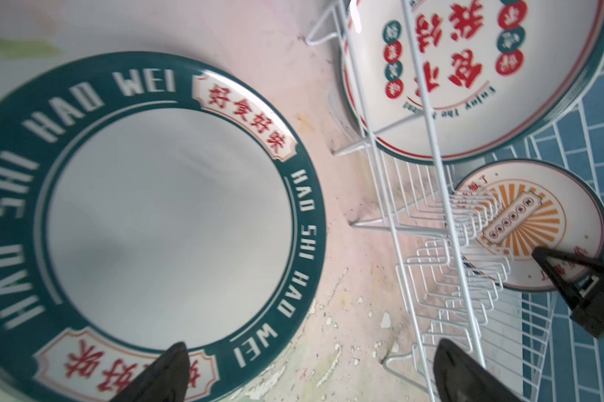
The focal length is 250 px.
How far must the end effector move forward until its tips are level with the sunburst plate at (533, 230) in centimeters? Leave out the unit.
22.4

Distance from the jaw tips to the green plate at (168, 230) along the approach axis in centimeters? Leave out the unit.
7.9

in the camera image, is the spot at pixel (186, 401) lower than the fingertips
yes

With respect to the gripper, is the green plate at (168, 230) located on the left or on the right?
left

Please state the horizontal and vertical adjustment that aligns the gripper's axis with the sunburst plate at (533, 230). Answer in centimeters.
30.7 to the right and 8.9 down

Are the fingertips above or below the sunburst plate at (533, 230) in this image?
below

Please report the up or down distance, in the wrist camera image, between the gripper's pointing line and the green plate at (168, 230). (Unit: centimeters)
0.3 up

